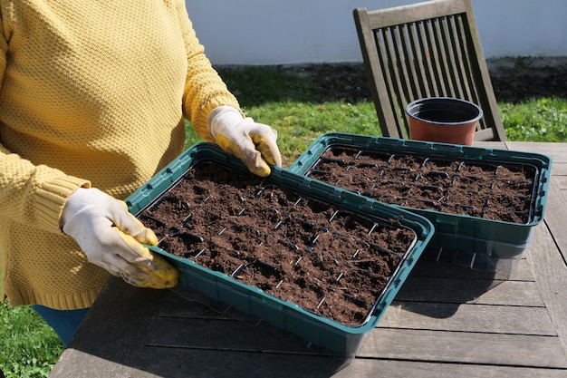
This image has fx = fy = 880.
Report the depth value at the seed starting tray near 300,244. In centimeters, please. Roughly 112.7 centimeters from the viewpoint.
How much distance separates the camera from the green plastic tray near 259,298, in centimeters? Estimated at 101.8 centimeters.
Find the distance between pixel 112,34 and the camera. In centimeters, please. It's roughly 117.9 centimeters from the lens.
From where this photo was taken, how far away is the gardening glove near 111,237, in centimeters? Estimated at 106.0 centimeters.
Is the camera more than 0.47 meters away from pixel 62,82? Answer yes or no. Yes
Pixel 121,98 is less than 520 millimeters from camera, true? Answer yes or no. No
